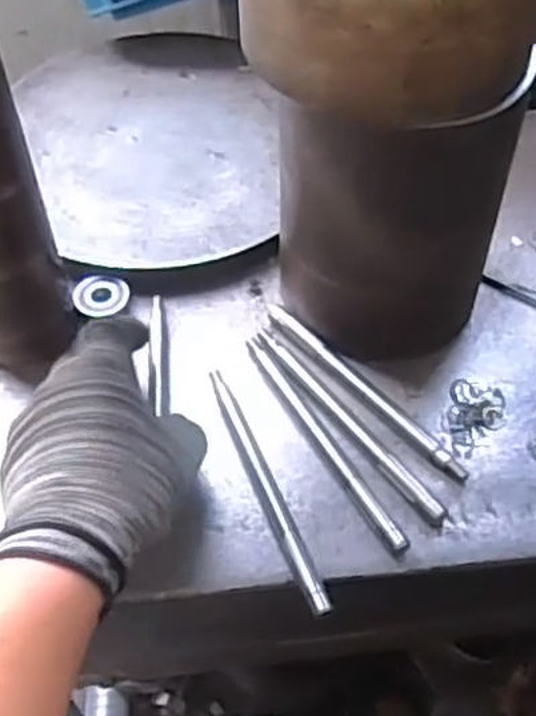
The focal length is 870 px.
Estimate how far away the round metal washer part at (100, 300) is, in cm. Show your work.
Endpoints: (71, 296), (131, 296)
True size ≈ 3.9 cm
Apparent size = 131 − 71 = 60 px
Distance = focal length × true size / apparent size = 870 × 3.9 / 60 = 56.5 cm
